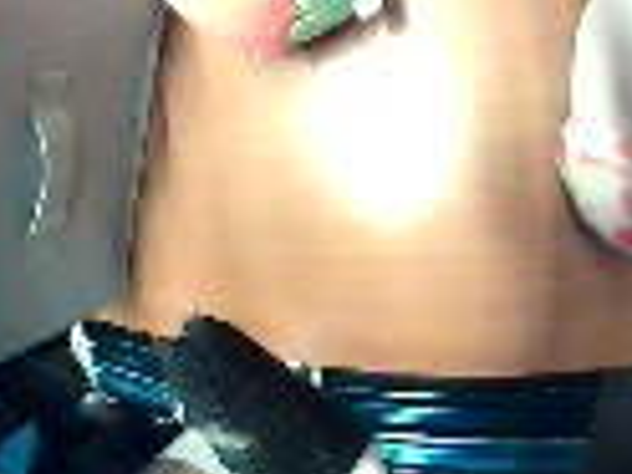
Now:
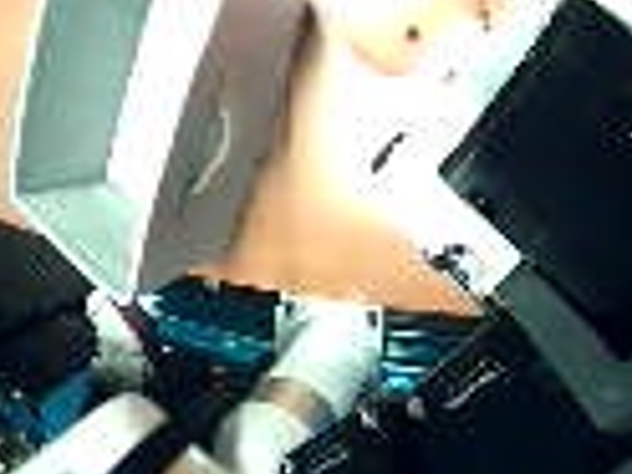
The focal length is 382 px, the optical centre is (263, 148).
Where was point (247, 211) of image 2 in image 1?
[138, 245]
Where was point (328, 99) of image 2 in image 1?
[203, 96]
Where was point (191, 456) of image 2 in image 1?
out of view
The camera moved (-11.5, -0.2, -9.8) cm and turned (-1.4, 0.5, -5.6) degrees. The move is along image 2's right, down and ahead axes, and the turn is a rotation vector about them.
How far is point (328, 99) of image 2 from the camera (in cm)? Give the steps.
In image 1: (203, 96)
Lens distortion: small
With the camera's turn undone = (203, 96) rotated by (1.4, -0.5, 5.6) degrees = (205, 81)
Shift in x = 205 − 328 = -123 px
Pixels from centre = 205 − 263 = -58 px
Depth = (focal length × move right − pixels from centre × move ahead) / shift = (382 × (-11.5) − (-58) × (-9.8)) / (-123) = (-4393 − 568.4) / (-123) = -4961.4 / (-123) = 40.3 cm
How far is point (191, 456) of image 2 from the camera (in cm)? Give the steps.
In image 1: out of view, so can't triangulate
Estimated depth ≈ 24.2 cm
